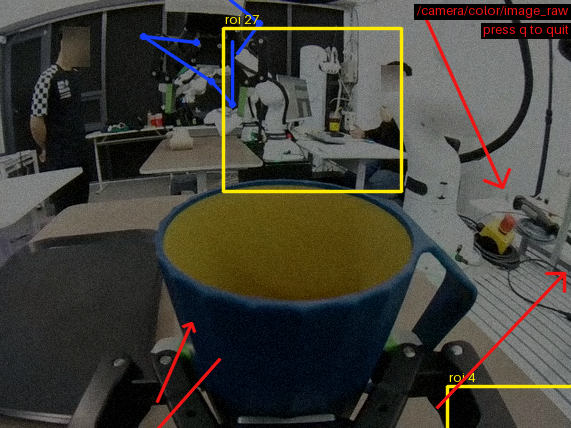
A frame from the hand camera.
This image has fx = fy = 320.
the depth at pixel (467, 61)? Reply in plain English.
The camera is separated from pixel (467, 61) by 0.49 metres.
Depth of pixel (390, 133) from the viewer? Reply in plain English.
The z-distance from the camera to pixel (390, 133) is 2.24 metres.
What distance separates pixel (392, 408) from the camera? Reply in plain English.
As far as I can tell, pixel (392, 408) is 0.07 metres from the camera.
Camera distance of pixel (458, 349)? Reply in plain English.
In this image, the depth of pixel (458, 349) is roughly 0.09 metres.
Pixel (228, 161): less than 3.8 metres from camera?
Yes.
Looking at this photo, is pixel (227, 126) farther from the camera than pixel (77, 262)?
Yes.
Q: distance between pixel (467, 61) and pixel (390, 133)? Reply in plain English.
Straight-line distance, pixel (467, 61) to pixel (390, 133): 1.84 metres.
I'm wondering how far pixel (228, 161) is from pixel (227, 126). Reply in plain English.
Pixel (227, 126) and pixel (228, 161) sit about 1.86 metres from each other.
